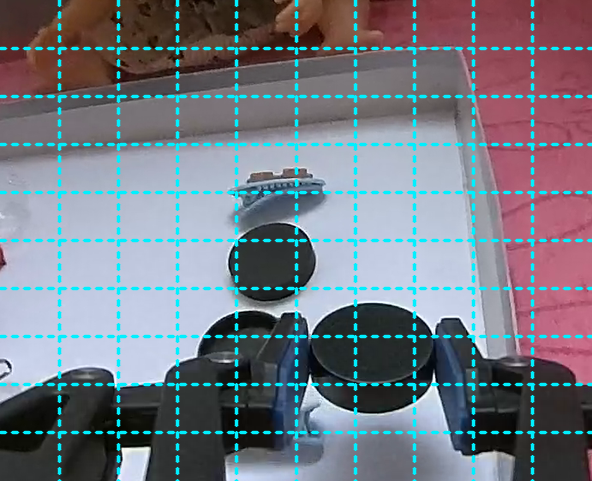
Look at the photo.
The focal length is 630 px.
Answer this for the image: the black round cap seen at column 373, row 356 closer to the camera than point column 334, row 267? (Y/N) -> Y
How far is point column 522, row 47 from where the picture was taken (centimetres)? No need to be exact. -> 32 centimeters, roughly.
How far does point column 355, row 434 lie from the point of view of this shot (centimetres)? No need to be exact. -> It's roughly 20 centimeters from the lens.
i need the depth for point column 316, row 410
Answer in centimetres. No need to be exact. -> 20 centimeters, roughly.
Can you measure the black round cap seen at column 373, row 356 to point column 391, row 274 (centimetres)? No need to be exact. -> That's roughly 10 centimeters.
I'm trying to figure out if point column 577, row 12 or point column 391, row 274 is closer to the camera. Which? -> Point column 391, row 274, it seems.
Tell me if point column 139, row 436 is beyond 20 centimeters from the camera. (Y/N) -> N
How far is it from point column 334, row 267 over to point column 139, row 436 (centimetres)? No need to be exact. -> About 16 centimeters apart.
